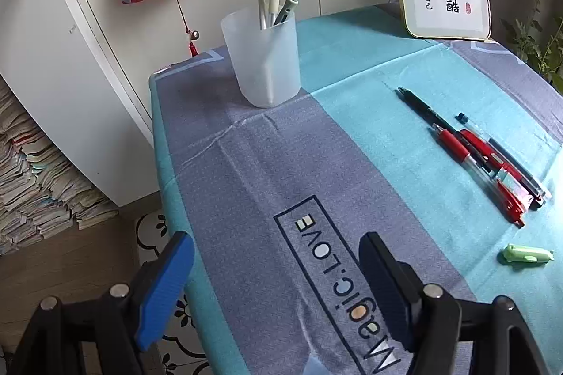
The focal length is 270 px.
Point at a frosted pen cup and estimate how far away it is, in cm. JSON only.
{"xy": [263, 60], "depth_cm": 24.8}
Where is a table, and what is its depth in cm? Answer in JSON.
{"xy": [234, 160], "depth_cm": 25.5}
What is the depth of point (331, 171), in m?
0.234
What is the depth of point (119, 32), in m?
0.469
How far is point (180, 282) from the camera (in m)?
0.094
